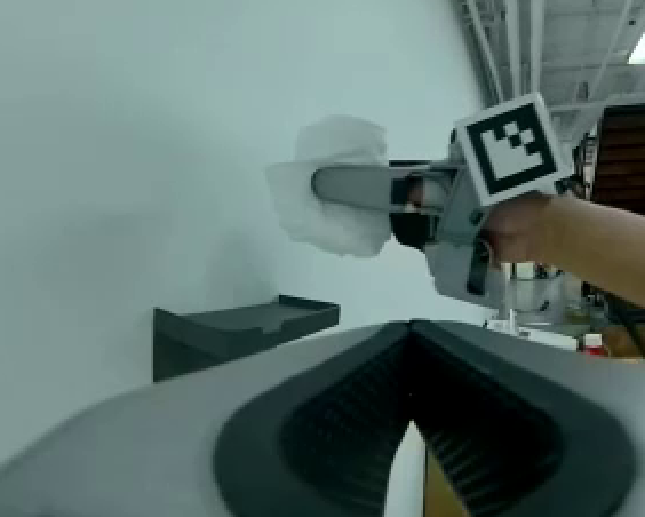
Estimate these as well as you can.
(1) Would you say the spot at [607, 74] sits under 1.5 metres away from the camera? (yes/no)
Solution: no
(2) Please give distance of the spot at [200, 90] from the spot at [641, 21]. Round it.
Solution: My estimate is 3.3 metres.
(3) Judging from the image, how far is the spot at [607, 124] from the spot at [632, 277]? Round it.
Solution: About 4.4 metres, straight-line.
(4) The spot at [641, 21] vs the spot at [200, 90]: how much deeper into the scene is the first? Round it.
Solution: About 1.2 metres further away.
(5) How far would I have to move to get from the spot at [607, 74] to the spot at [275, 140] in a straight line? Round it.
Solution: I'd say 3.8 metres.
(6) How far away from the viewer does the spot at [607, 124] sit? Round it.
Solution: It's about 3.0 metres away.
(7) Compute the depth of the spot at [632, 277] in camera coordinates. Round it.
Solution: Approximately 0.2 metres.
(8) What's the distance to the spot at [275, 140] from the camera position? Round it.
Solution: Approximately 0.4 metres.
